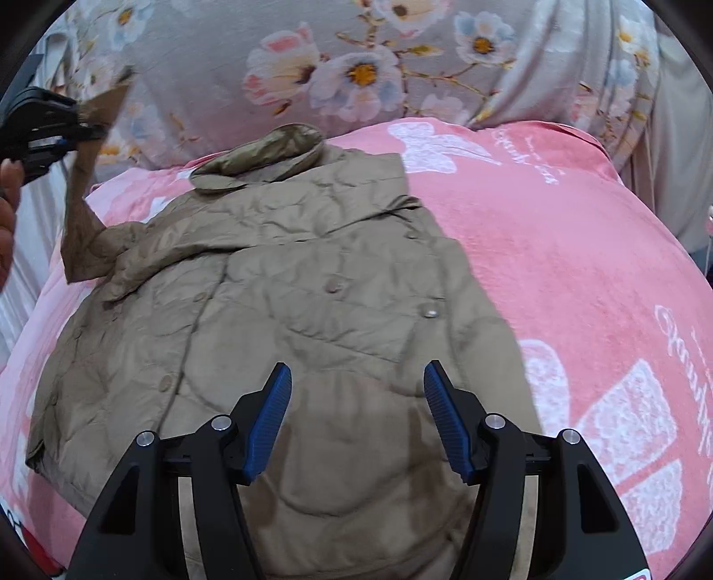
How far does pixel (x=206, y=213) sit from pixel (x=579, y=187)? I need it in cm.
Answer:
66.3 cm.
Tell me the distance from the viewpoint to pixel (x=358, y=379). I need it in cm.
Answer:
15.4 cm.
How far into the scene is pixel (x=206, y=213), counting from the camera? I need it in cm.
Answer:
35.5 cm.
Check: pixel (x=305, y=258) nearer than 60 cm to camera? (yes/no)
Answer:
Yes.
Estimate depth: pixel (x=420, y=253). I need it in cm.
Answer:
22.8 cm.
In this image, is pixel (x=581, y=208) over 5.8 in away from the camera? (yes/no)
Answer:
Yes.
